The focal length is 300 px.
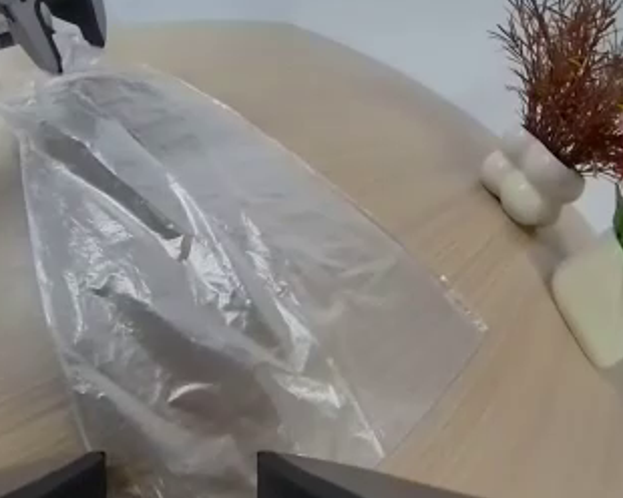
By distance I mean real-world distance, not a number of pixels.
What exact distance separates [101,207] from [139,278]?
0.062m

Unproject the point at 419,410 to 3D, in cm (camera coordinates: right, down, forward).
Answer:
(5.9, 7.7, 14.7)

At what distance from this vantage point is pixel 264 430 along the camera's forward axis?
0.110 metres

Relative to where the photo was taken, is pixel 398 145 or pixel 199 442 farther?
pixel 398 145

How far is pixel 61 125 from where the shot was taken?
200mm

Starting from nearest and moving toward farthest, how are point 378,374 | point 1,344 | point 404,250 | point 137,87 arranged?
point 1,344, point 378,374, point 404,250, point 137,87

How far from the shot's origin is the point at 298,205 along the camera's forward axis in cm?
21.6

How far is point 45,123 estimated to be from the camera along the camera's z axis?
0.196 metres

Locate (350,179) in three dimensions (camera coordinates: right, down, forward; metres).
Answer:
(0.033, -0.057, 0.265)

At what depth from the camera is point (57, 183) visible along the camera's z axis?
15.4cm

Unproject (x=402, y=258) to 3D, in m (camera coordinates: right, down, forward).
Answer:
(0.062, 0.005, 0.219)

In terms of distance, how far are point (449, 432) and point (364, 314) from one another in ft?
0.251

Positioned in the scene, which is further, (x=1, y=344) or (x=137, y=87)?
(x=137, y=87)

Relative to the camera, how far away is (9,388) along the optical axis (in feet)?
0.236

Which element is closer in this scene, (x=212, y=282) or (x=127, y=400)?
(x=127, y=400)

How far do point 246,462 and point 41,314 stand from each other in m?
0.116

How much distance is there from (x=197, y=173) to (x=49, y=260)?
119 mm

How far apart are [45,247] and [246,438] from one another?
145 millimetres

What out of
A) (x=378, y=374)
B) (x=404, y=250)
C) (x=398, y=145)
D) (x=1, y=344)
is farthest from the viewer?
(x=398, y=145)

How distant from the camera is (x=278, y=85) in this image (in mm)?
381

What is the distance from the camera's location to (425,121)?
467 mm

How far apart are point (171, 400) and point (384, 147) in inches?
12.57

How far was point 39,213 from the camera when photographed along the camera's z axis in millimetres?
133
